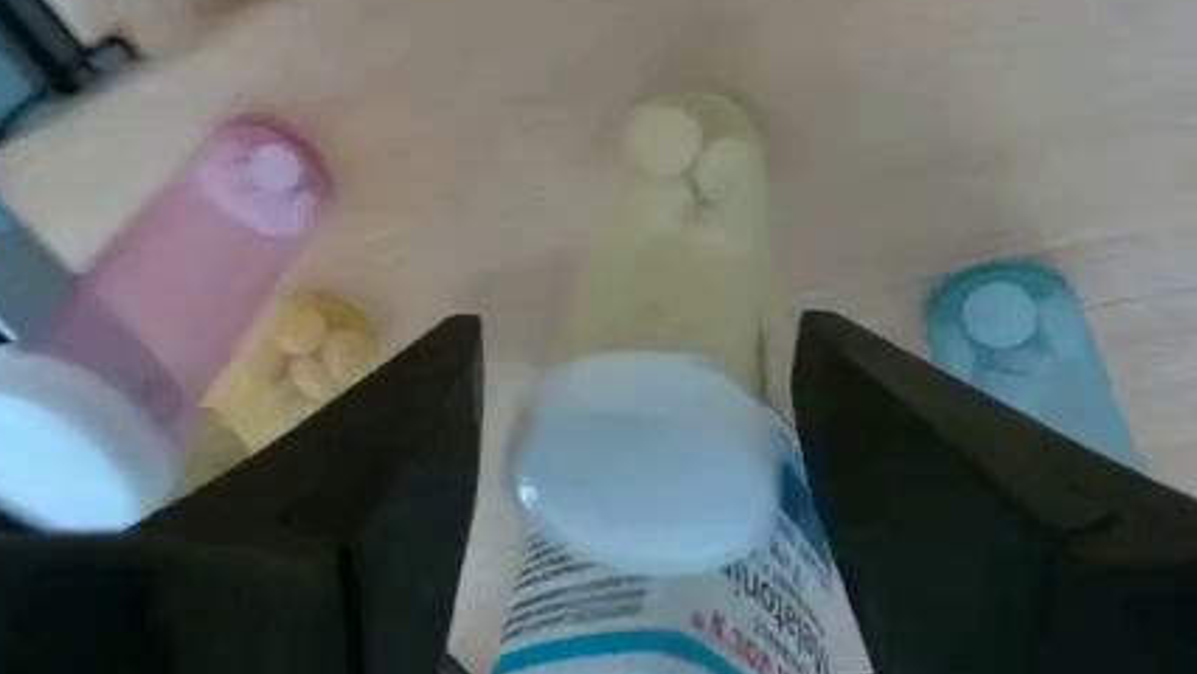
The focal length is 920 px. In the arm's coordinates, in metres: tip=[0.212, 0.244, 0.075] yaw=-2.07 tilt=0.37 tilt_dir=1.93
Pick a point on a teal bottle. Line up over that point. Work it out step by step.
Teal bottle: pixel (1018, 341)
Spot straight below the gripper: (645, 357)
Gap right in the image ≈ 0.050 m
Gap up in the image ≈ -0.014 m
Image right, in the arm's axes = (cos(yaw), sin(yaw)) = (cos(-2.07), sin(-2.07)) = (-0.479, -0.878)
Image up, in the arm's axes = (-sin(yaw), cos(yaw)) = (0.878, -0.479)
Move = gap right * image right + gap up * image up = 0.050 * (-0.479, -0.878) + (-0.014) * (0.878, -0.479) = (-0.036, -0.037) m
New position = tip + move = (0.212, 0.244) + (-0.036, -0.037) = (0.176, 0.207) m
Length of the move = sqrt((-0.036)^2 + (-0.037)^2) = 0.052 m
Lined up already (within 0.02 m)? 0.052 >= 0.02, so no
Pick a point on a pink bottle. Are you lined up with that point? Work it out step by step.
Pink bottle: pixel (175, 299)
Spot straight below the gripper: (645, 357)
Gap right in the image ≈ -0.063 m
Gap up in the image ≈ -0.004 m
Image right, in the arm's axes = (cos(yaw), sin(yaw)) = (cos(-2.07), sin(-2.07)) = (-0.479, -0.878)
Image up, in the arm's axes = (-sin(yaw), cos(yaw)) = (0.878, -0.479)
Move = gap right * image right + gap up * image up = -0.063 * (-0.479, -0.878) + (-0.004) * (0.878, -0.479) = (0.027, 0.057) m
New position = tip + move = (0.212, 0.244) + (0.027, 0.057) = (0.239, 0.301) m
Length of the move = sqrt(0.027^2 + 0.057^2) = 0.063 m
Lined up (within 0.02 m)? 0.063 >= 0.02, so no
